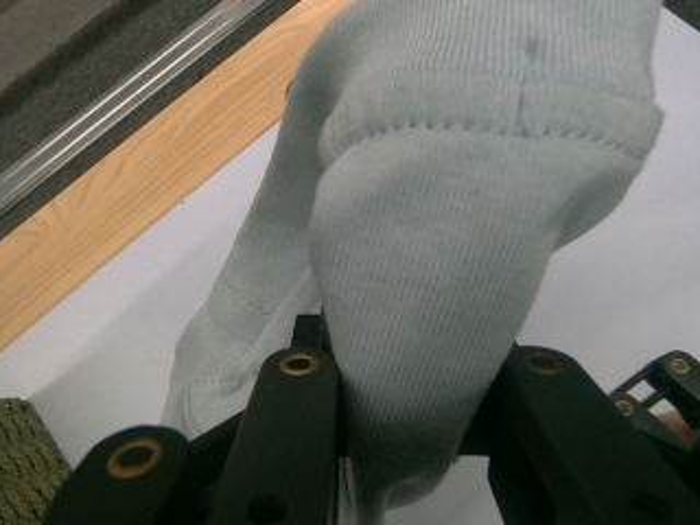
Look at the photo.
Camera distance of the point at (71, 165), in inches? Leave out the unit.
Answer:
43.2
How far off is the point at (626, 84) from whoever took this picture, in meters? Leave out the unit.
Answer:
0.069
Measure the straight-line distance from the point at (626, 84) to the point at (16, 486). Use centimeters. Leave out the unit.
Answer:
36.1
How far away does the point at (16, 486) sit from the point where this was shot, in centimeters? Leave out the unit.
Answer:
28.1
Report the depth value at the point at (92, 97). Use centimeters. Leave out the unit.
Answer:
113.0
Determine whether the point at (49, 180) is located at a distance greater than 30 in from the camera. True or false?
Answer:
True
